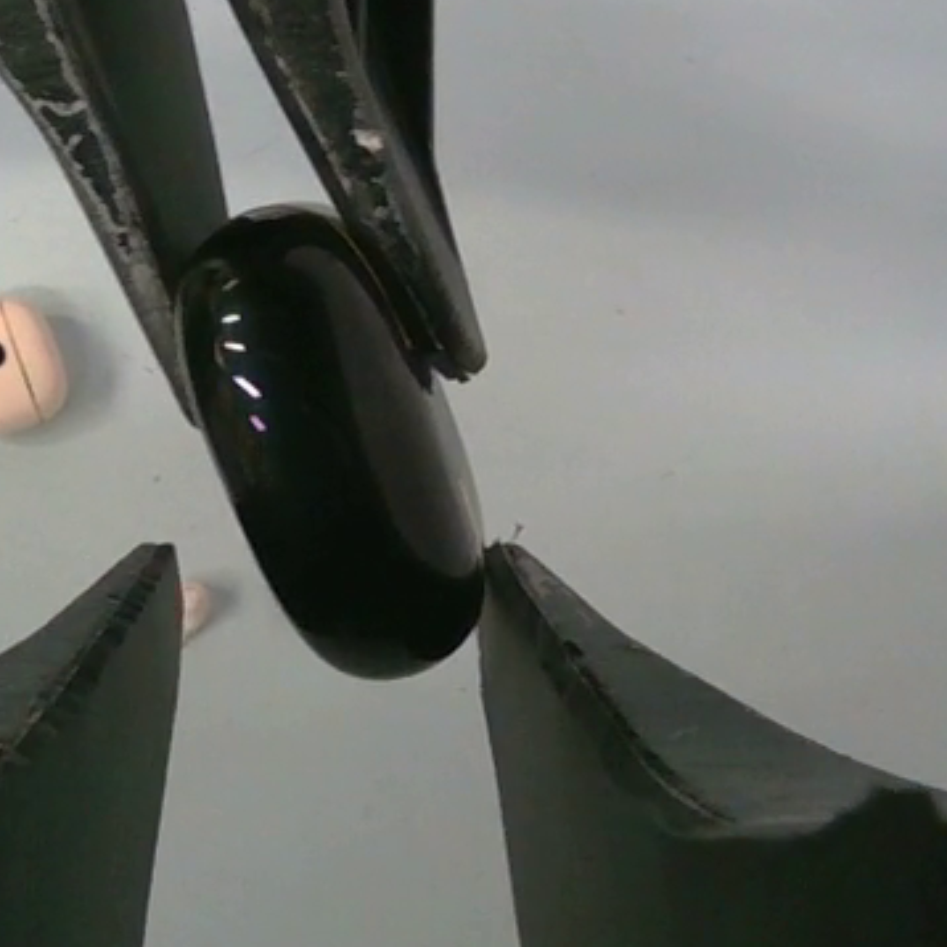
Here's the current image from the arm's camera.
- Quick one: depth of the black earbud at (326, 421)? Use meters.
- 0.114 m.
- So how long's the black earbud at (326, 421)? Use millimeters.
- 51 mm.
